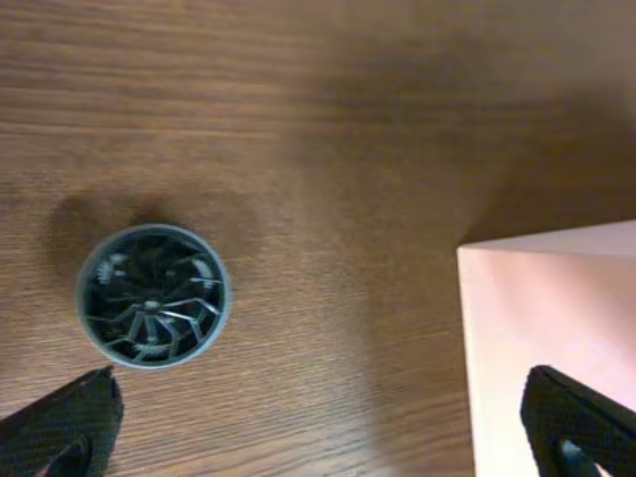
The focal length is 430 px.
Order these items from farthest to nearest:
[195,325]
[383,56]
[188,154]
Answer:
[383,56] > [188,154] > [195,325]

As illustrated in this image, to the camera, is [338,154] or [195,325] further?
[338,154]

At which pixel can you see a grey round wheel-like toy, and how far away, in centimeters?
(151, 294), 16.1 centimeters

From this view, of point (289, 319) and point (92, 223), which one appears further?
point (289, 319)

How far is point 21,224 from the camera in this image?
6.59 inches

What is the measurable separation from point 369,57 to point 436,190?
0.071m

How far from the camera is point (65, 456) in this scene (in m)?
0.080

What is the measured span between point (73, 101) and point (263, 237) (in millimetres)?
93

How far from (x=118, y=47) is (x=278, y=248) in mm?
105

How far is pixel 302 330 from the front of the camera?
0.195 m

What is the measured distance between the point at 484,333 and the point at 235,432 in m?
0.122

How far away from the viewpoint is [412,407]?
0.209 meters

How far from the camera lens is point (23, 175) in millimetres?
167

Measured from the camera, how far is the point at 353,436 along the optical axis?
0.201 meters

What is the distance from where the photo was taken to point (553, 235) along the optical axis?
0.692 ft

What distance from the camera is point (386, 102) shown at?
204 millimetres

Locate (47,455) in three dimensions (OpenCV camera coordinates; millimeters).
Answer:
(-46, 36, 72)

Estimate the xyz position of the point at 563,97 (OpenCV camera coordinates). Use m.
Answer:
(0.133, -0.076, 0.228)
